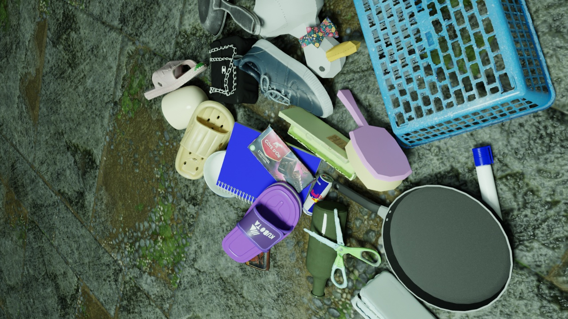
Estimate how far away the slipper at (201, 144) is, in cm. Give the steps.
Opposite edges: (221, 104), (187, 178)
True span across the view ≈ 20.6 cm
Apparent span = sqrt((221 - 187)^2 + (178 - 104)^2) = 81 px
Focal length ≈ 410 px
Distance from the camera = focal length * true span / apparent span = 410 * 20.6 / 81 = 104.3 cm
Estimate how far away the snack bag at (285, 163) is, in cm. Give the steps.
Opposite edges: (258, 136), (303, 189)
True span across the view ≈ 15.0 cm
Apparent span = sqrt((303 - 258)^2 + (189 - 136)^2) = 70 px
Distance from the camera = focal length * true span / apparent span = 410 * 15.0 / 70 = 87.9 cm
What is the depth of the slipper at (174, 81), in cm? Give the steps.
Opposite edges: (147, 99), (201, 62)
True span across the view ≈ 17.3 cm
Apparent span = sqrt((201 - 147)^2 + (99 - 62)^2) = 65 px
Distance from the camera = focal length * true span / apparent span = 410 * 17.3 / 65 = 109.1 cm
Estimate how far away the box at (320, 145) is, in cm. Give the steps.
Opposite edges: (278, 115), (355, 172)
True span across the view ≈ 19.7 cm
Apparent span = sqrt((355 - 278)^2 + (172 - 115)^2) = 96 px
Distance from the camera = focal length * true span / apparent span = 410 * 19.7 / 96 = 84.1 cm
